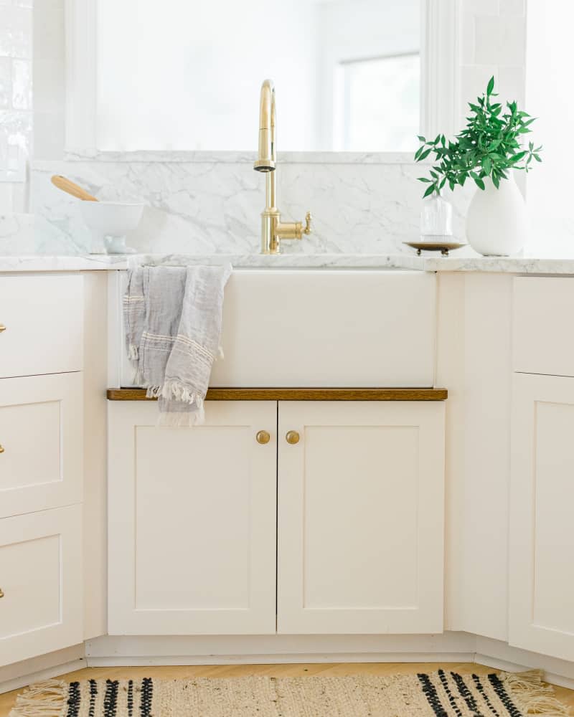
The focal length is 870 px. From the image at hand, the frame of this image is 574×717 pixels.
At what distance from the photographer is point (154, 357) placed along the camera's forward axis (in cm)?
170

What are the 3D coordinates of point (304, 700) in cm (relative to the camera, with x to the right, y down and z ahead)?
(3, 67, 169)

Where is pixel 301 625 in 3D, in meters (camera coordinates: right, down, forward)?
(0.03, 0.55, 1.78)

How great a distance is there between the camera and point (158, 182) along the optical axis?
7.52ft

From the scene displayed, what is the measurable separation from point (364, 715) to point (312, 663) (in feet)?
0.80

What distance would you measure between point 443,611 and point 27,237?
136 cm

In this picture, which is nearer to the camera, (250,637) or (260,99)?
(250,637)

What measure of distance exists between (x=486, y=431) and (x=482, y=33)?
3.67ft

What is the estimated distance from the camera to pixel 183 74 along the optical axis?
235 cm

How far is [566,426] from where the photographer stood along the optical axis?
1662mm

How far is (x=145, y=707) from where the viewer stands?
1.65m

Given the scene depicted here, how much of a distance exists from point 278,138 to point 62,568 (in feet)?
4.25

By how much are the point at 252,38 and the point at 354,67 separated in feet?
1.00

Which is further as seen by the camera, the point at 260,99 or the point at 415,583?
the point at 260,99

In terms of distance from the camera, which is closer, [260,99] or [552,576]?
[552,576]

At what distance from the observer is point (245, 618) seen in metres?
1.78

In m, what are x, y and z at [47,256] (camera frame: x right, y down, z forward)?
(-0.46, -0.20, 1.68)

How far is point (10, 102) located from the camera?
86.3 inches

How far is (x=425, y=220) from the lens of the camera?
7.18 ft

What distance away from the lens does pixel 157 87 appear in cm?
234

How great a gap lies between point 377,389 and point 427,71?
99cm
